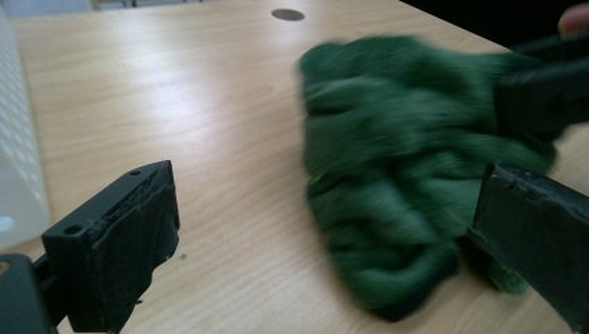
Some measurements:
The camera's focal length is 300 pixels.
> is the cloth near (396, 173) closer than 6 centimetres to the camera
No
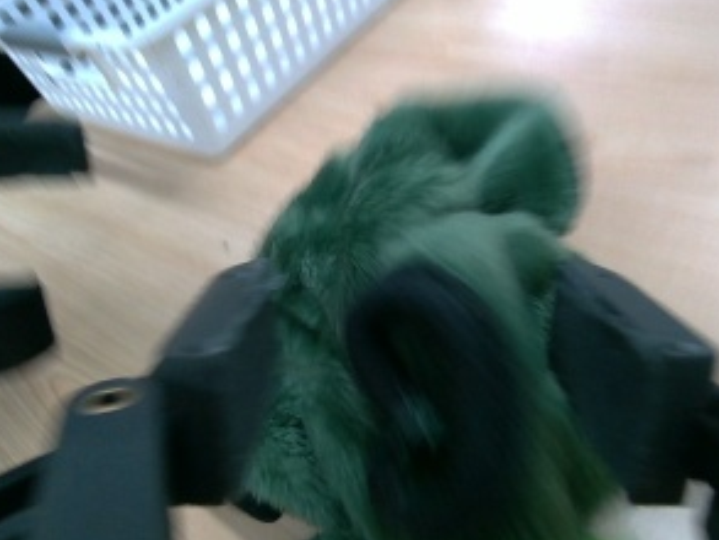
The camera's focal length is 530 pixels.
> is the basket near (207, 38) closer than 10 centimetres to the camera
No
